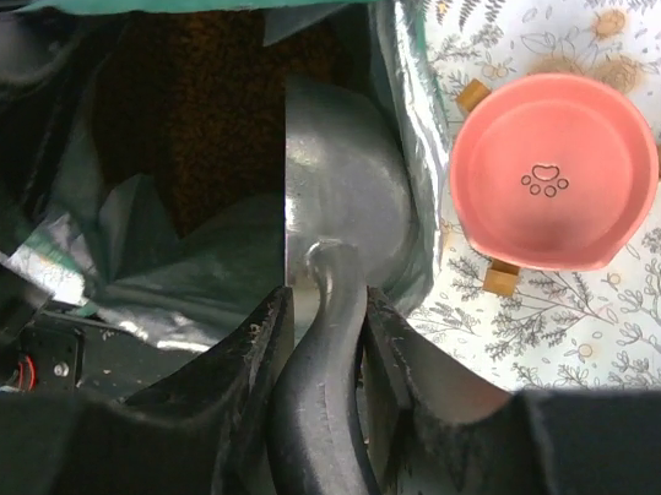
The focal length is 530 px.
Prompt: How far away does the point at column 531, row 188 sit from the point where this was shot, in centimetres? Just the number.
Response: 37.0

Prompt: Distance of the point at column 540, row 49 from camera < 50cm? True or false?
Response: True.

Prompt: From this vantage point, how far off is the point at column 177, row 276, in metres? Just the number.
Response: 0.203

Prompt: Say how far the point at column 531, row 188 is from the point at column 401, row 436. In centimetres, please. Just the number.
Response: 33.0

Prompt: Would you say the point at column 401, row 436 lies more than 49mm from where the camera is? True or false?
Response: True.

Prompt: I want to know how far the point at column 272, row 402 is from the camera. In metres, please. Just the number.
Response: 0.096

